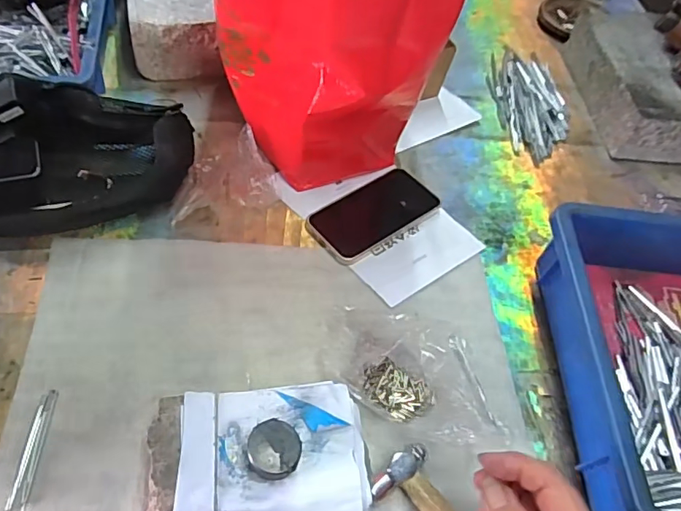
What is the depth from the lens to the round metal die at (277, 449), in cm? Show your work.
Opposite edges: (273, 418), (273, 481)
Physical size across the view ~ 4.6 cm
Apparent size = 481 - 418 = 63 px
Focal length ~ 500 px
Depth = focal length * physical size / apparent size = 500 * 4.6 / 63 = 36.5 cm
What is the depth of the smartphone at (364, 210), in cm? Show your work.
Opposite edges: (320, 244), (426, 187)
Physical size across the view ~ 13.3 cm
Apparent size = sqrt((426 - 320)**2 + (244 - 187)**2) = 120 px
Depth = focal length * physical size / apparent size = 500 * 13.3 / 120 = 55.4 cm
